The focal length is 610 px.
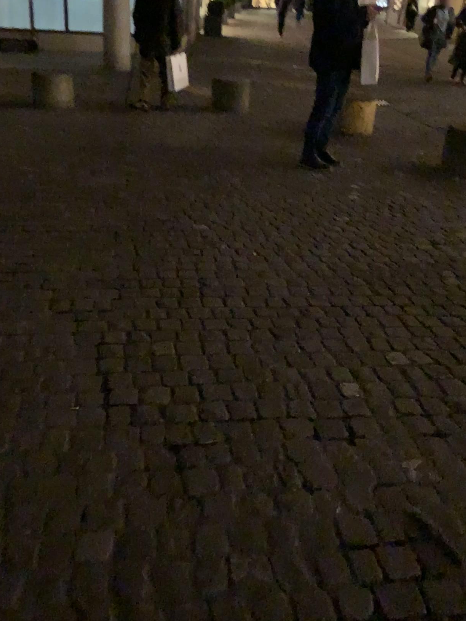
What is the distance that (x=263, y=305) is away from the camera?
283cm

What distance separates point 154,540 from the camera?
1566 millimetres

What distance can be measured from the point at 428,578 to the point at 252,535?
1.44 feet

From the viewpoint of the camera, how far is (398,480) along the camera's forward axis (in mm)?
1839

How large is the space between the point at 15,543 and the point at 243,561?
0.56 meters

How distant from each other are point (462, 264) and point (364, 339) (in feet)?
3.88

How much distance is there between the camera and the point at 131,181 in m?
4.59

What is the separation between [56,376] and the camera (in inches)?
86.3

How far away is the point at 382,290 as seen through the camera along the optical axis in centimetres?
308

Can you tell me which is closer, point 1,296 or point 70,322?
point 70,322

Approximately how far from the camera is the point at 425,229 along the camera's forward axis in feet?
13.1

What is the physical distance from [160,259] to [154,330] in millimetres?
797

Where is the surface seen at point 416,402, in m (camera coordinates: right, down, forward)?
(0.65, 0.33, 2.22)

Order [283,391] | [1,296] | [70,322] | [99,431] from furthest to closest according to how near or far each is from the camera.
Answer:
1. [1,296]
2. [70,322]
3. [283,391]
4. [99,431]

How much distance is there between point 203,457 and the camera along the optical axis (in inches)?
73.4

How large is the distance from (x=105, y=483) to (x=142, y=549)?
0.26 m

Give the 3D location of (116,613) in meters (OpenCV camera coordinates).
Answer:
(-0.26, 0.67, 1.38)

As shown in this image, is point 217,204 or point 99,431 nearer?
point 99,431

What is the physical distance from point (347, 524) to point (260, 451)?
35 centimetres

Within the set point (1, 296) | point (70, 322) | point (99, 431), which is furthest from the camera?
point (1, 296)

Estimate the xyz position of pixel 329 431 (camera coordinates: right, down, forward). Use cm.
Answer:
(32, 39, 202)

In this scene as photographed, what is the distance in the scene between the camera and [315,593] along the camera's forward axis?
1.47 metres
